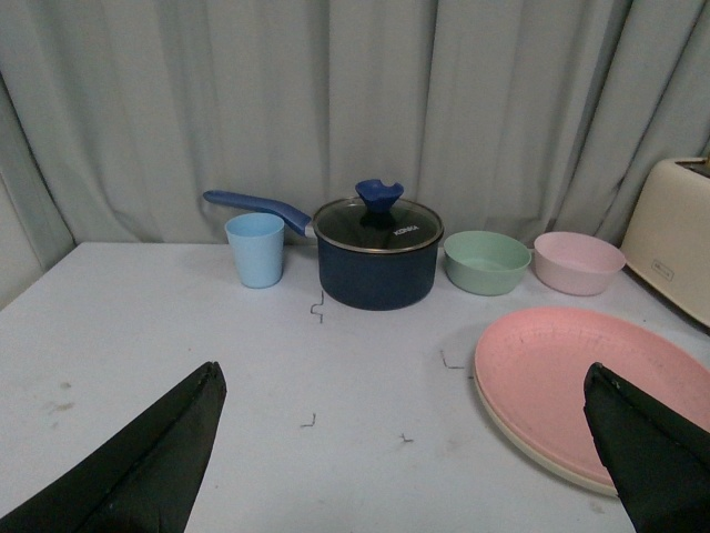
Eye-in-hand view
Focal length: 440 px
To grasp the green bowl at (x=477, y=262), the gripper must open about 11.6 cm.
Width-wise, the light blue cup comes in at 6.5 cm.
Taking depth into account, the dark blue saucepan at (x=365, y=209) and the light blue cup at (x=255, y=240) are 14.8 cm apart.
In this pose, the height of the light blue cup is 8.3 cm.
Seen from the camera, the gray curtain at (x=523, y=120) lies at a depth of 58.8 cm.
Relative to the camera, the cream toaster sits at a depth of 58.6 cm.
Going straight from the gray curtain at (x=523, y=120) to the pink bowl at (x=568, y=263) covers 23.0 cm.
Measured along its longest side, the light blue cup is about 10.3 cm.
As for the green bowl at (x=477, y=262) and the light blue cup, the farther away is the green bowl.
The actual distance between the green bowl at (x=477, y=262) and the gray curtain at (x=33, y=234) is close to 63.8 cm.
